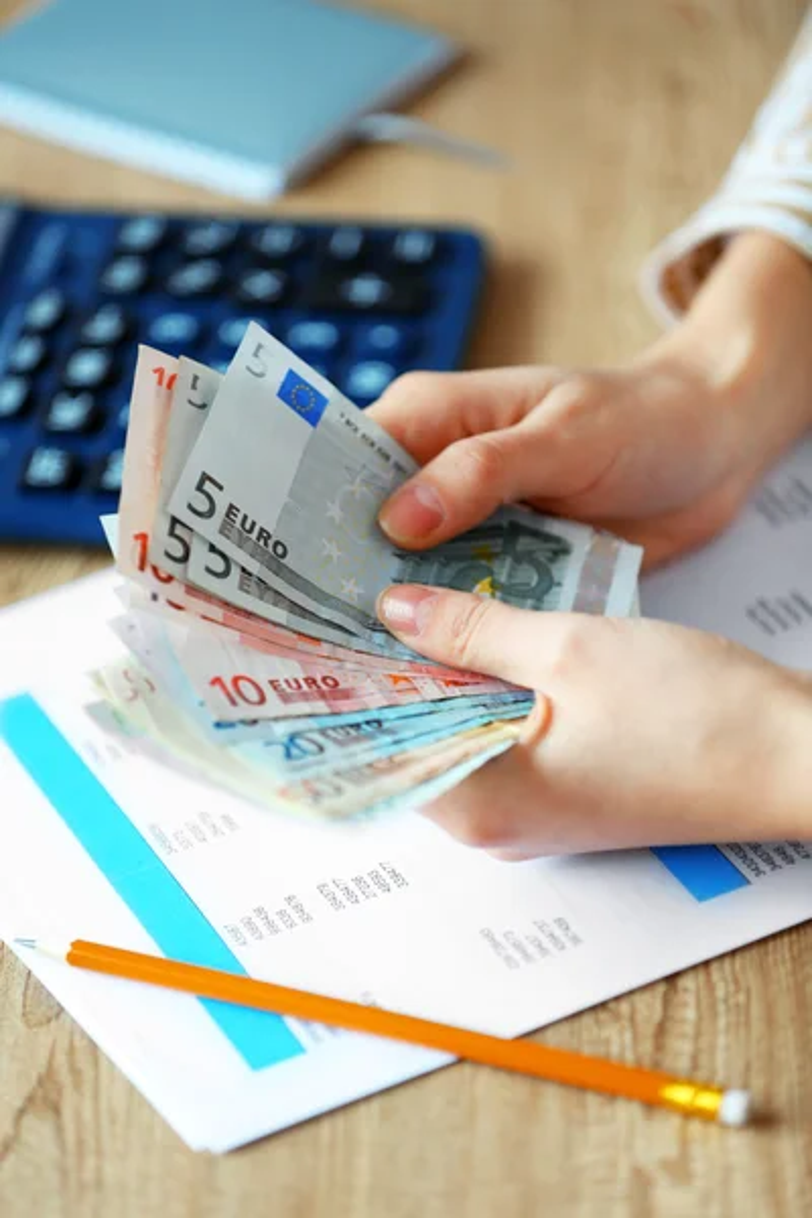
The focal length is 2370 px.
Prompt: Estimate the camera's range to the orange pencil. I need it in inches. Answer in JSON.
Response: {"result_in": 22.4}

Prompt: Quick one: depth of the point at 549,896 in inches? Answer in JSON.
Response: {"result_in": 23.9}

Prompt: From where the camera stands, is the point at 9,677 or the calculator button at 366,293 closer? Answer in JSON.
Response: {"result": "point at 9,677"}

